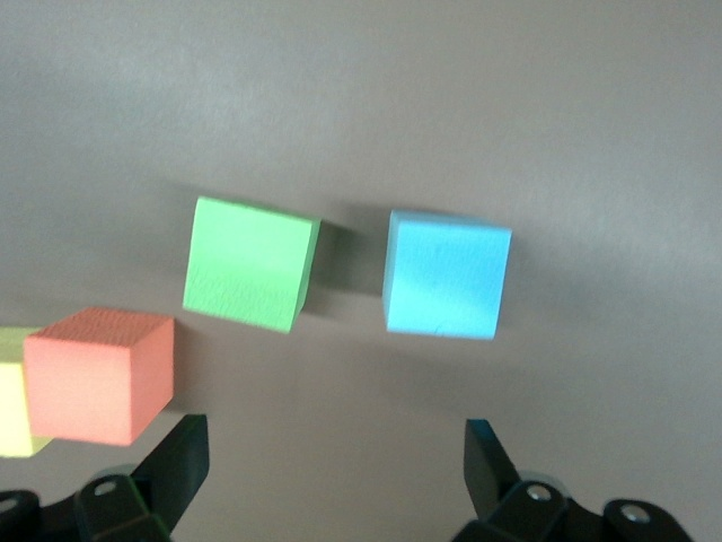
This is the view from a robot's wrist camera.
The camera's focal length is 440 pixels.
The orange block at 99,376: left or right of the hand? Left
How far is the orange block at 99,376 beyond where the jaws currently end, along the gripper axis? 82 mm
